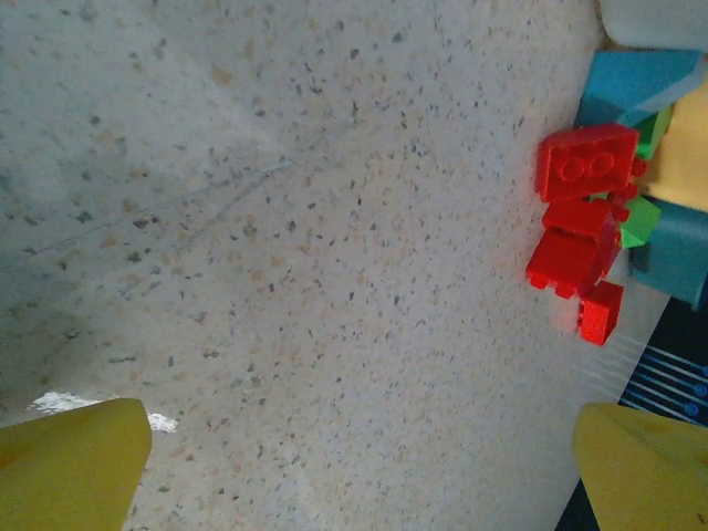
Between the spot at <407, 195> and the spot at <229, 365>, the one more in the foreground is the spot at <229, 365>.
Between the spot at <37, 135> and the spot at <347, 443>, the lens is nearest to the spot at <37, 135>.
Between the spot at <23, 326> and the spot at <678, 71>, the lens is nearest to the spot at <23, 326>.
The depth at the spot at <39, 59> is 7.8cm.
The actual distance between the spot at <39, 59> and the spot at <678, 71> is close to 26.1cm.
The direct distance between the spot at <37, 135> and the spot at <347, 443> works out to 16.0cm.
